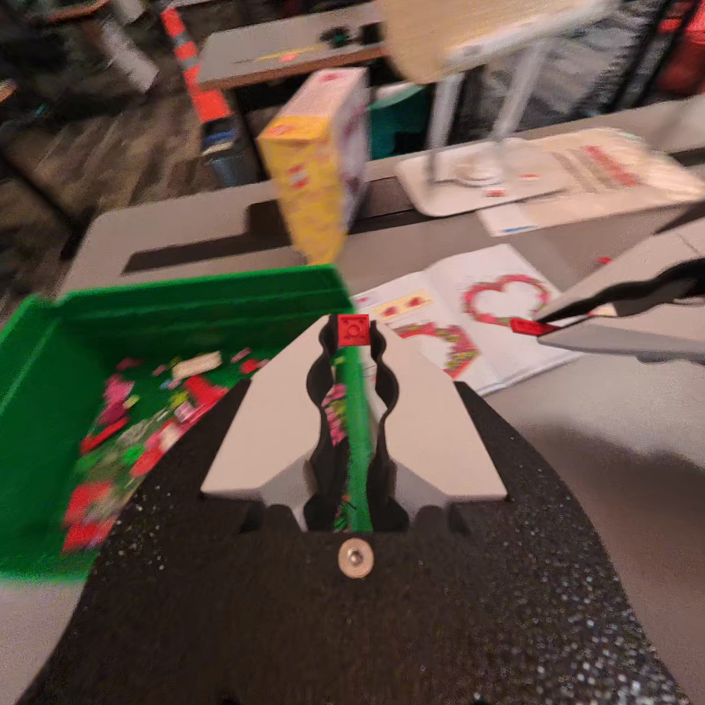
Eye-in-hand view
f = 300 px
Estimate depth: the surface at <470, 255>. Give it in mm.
372 mm
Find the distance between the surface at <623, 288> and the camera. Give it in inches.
6 in
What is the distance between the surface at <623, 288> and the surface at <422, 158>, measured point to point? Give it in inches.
18 in
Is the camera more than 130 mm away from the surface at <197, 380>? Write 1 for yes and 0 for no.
1
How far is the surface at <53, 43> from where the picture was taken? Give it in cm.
252 cm
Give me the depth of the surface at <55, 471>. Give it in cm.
26 cm
